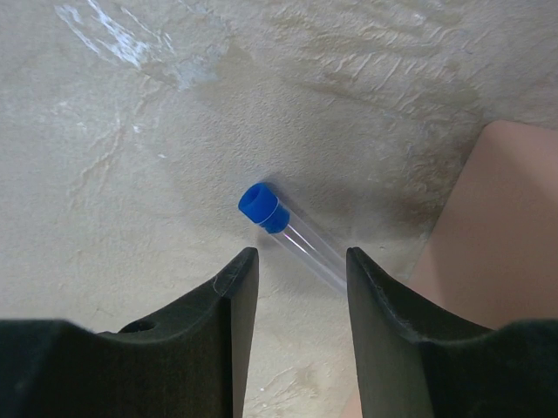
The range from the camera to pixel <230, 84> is 0.121 meters.
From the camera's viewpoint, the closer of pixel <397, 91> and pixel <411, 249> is pixel <397, 91>.
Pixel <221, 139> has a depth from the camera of 0.132 meters.
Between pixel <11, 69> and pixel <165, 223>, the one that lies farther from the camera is pixel <165, 223>.
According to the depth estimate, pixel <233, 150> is 0.134 meters from the camera.
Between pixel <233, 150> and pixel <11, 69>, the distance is 0.070 meters.
